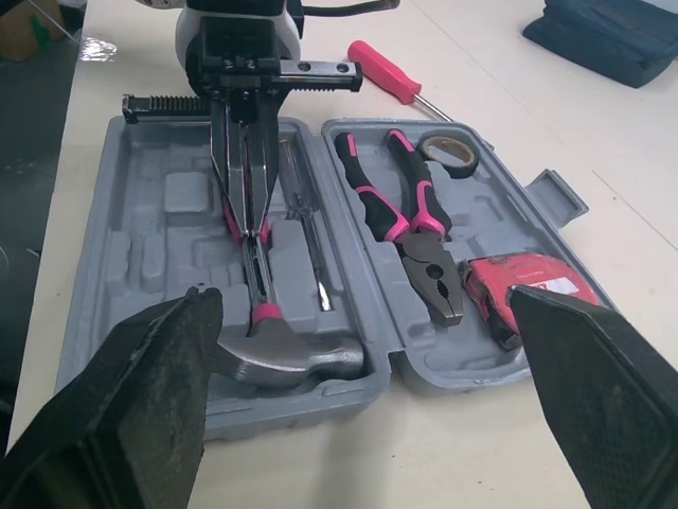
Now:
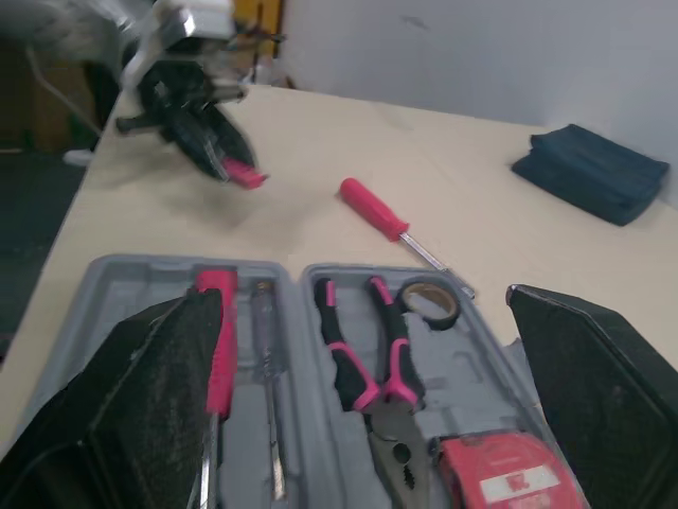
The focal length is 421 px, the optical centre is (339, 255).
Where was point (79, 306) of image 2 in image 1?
[109, 160]
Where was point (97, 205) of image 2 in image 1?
[101, 74]
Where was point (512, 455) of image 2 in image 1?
[535, 270]
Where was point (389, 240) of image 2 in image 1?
[402, 102]
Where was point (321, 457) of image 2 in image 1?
[362, 274]
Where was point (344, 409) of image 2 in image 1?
[377, 240]
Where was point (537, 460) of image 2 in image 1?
[558, 274]
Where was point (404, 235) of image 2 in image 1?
[417, 95]
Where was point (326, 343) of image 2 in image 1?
[353, 187]
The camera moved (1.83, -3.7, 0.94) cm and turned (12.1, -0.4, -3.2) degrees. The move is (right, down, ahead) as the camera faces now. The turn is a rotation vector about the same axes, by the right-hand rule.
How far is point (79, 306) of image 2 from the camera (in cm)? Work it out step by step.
Same point in image 1: (109, 160)
Lens distortion: small
Corrected for the turn = (109, 160) rotated by (-12.1, 0.4, 3.2) degrees = (122, 238)
Shift in y = 238 − 306 = -68 px
Pixels from centre = 238 − 255 = -17 px
Depth = (focal length × move down − pixels from centre × move ahead) / shift = (421 × (-3.7) − (-17) × 0.94) / (-68) = (-1557.7 − (-15.98)) / (-68) = -1541.72 / (-68) = 22.7 cm
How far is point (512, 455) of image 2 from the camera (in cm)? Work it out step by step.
Same point in image 1: (535, 270)
Lens distortion: small
Corrected for the turn = (535, 270) rotated by (-12.1, 0.4, 3.2) degrees = (542, 373)
Shift in y = 373 − 455 = -82 px
Pixels from centre = 373 − 255 = 118 px
Depth = (focal length × move down − pixels from centre × move ahead) / shift = (421 × (-3.7) − 118 × 0.94) / (-82) = (-1557.7 − 110.92) / (-82) = -1668.62 / (-82) = 20.3 cm
